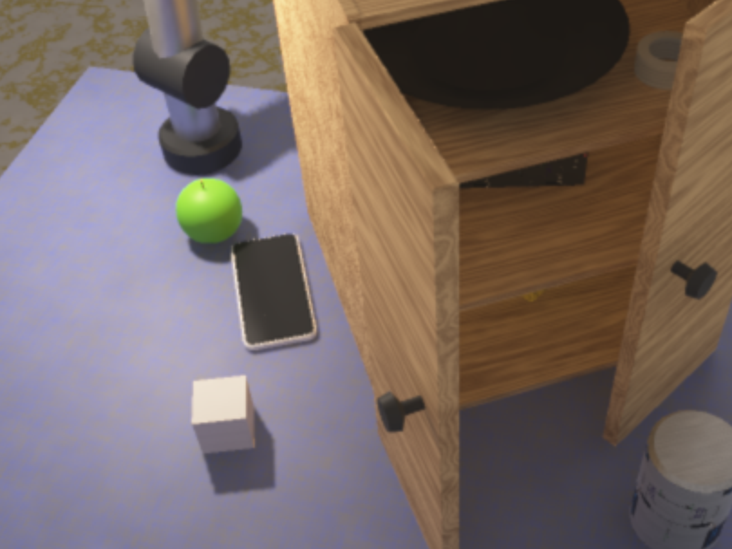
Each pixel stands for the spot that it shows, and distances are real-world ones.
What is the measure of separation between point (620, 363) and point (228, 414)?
335 millimetres

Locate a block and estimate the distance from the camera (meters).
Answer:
(223, 414), 0.849 meters

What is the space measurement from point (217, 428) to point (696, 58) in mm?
502

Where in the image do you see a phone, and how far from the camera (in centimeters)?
(272, 291), 99.9 centimeters

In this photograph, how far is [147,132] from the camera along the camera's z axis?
1.21 meters

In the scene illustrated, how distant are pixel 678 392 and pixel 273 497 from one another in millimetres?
379

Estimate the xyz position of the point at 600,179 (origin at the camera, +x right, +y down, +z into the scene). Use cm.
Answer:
(21.0, -8.5, 87.7)

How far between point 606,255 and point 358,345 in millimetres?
256

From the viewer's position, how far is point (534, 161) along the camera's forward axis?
0.70 metres

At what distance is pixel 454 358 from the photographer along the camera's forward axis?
0.57 metres

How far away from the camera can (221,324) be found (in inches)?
38.76

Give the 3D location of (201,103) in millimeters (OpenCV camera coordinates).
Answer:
(-178, -185, 1083)

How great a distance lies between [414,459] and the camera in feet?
2.41

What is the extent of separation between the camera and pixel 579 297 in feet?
3.17

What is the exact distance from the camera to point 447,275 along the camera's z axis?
519 millimetres

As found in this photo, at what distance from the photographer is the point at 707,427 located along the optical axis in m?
0.73
